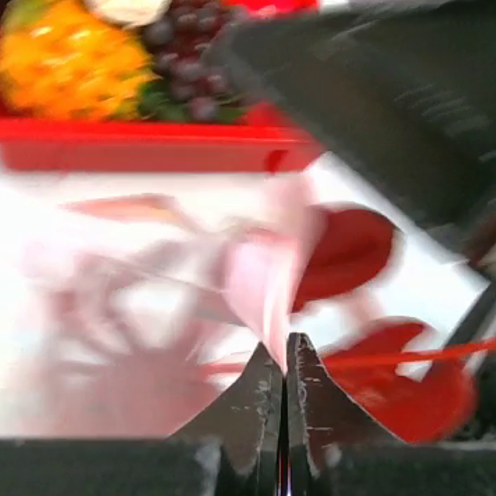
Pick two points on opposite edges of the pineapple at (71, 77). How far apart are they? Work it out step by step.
True span ≈ 7.3 cm
Endpoints: (62, 119), (86, 10)
Apparent span = √((86 − 62)² + (119 − 10)²) = 112 px
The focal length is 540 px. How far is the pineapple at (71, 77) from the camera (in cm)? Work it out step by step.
Distance from the camera = focal length × true span / apparent span = 540 × 7.3 / 112 = 35.2 cm
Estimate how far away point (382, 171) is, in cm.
10.7
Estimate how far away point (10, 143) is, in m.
0.343
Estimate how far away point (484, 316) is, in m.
0.520
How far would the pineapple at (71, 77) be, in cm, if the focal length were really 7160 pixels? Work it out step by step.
Distance from the camera = focal length × true span / apparent span = 7160 × 7.3 / 112 = 466.7 cm
